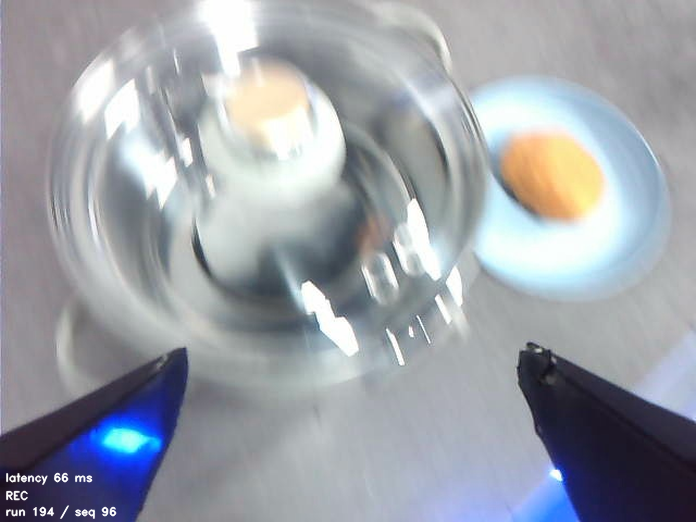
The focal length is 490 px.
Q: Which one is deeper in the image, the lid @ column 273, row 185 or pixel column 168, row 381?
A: The farther one is the lid @ column 273, row 185.
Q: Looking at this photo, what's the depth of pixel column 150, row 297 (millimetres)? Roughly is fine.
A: That's 265 mm.
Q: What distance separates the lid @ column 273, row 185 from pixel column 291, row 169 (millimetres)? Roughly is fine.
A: Estimated: 13 mm.
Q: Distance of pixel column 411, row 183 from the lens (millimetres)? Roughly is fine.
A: Roughly 354 mm from the viewpoint.
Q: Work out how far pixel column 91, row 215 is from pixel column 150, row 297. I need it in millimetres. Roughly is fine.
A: Straight line: 58 mm.
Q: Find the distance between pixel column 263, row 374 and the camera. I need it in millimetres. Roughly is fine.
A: Close to 266 mm.
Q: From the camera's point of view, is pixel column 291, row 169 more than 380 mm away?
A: no
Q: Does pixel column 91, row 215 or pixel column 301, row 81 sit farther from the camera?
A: Pixel column 91, row 215 is the farther one.
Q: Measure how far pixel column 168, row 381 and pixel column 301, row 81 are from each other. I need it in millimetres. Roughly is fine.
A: Looks like 179 mm.
